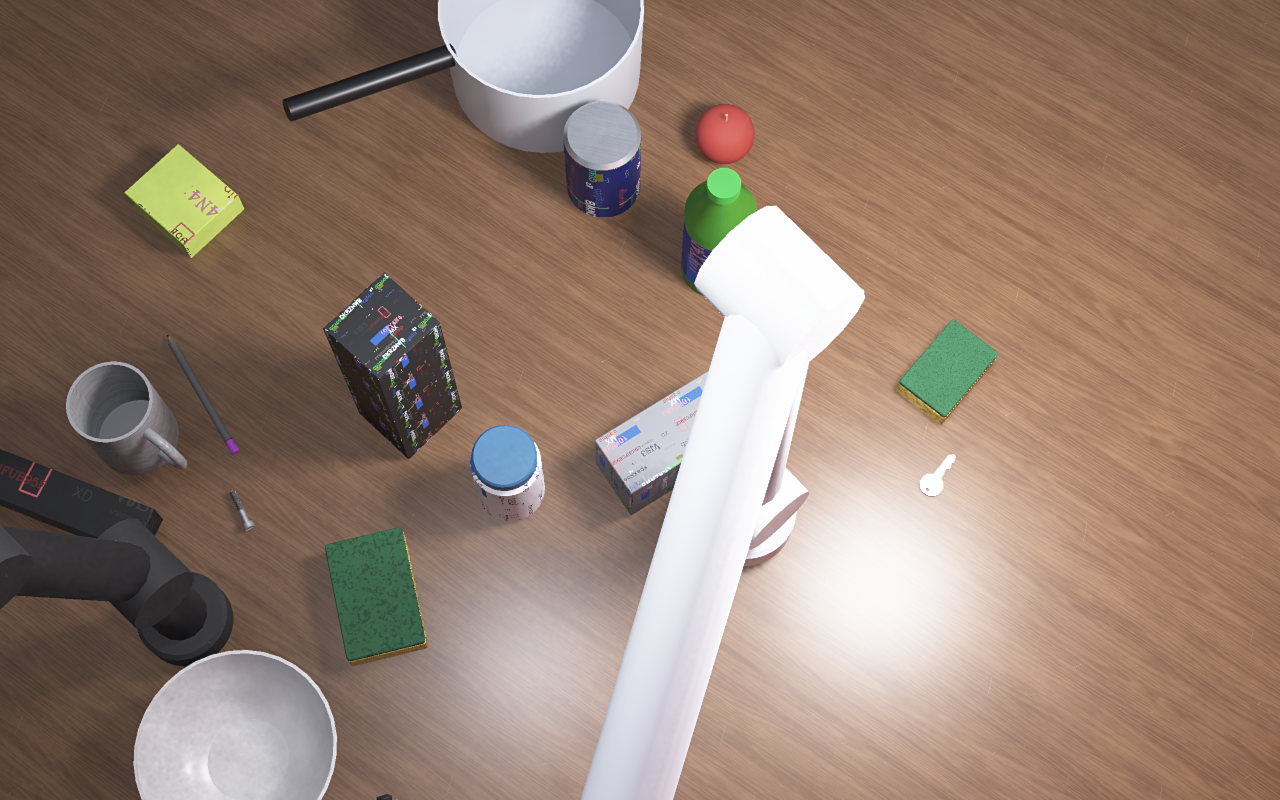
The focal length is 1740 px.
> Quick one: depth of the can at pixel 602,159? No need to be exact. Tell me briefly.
1.6 m, roughly.
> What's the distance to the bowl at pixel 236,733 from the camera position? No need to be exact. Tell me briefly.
Estimated at 1.6 m.
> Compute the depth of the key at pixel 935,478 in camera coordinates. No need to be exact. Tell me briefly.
Maybe 1.6 m.
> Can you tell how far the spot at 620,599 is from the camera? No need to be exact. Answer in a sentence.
The spot at 620,599 sits about 1.6 m away.
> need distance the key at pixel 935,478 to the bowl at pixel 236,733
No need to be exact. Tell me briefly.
~0.7 m
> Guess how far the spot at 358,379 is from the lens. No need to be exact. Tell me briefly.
Estimated at 1.5 m.
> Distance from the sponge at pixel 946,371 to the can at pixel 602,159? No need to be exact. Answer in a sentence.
The distance is about 0.4 m.
